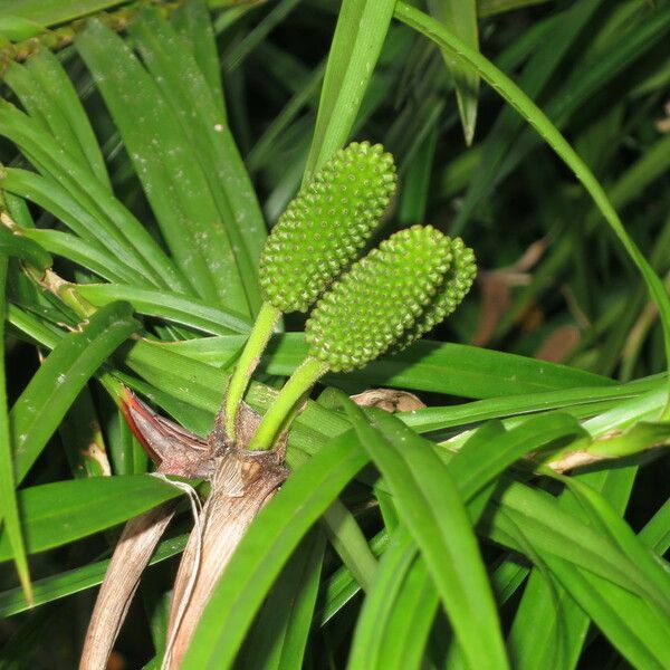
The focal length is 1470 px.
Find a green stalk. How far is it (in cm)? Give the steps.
Location: (249, 362)
Endpoints: (226, 431), (270, 305)
Size in the image = sqrt((270 - 226)**2 + (431 - 305)**2) = 133 px
Physical size ~ 4.2 cm
Depth = focal length * physical size / size in the image = 1470 * 4.2 / 133 = 46.4 cm
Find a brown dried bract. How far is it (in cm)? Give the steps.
Location: (207, 538)
Endpoints: (99, 668), (245, 404)
Size in the image = sqrt((245 - 99)**2 + (668 - 404)**2) = 302 px
Physical size ~ 9.3 cm
Depth = focal length * physical size / size in the image = 1470 * 9.3 / 302 = 45.3 cm
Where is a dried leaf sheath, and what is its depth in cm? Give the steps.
Location: (219, 539)
Endpoints: (163, 667), (261, 452)
Size in the image = sqrt((261 - 163)**2 + (667 - 452)**2) = 236 px
Physical size ~ 7.2 cm
Depth = focal length * physical size / size in the image = 1470 * 7.2 / 236 = 44.8 cm
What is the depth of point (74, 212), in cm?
55.6
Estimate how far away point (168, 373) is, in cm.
49.1
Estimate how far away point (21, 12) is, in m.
0.63
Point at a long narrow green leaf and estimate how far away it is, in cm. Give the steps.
Location: (423, 366)
Endpoints: (175, 346), (611, 383)
Size in the image = sqrt((611 - 175)**2 + (383 - 346)**2) = 438 px
Physical size ~ 15.5 cm
Depth = focal length * physical size / size in the image = 1470 * 15.5 / 438 = 52.0 cm
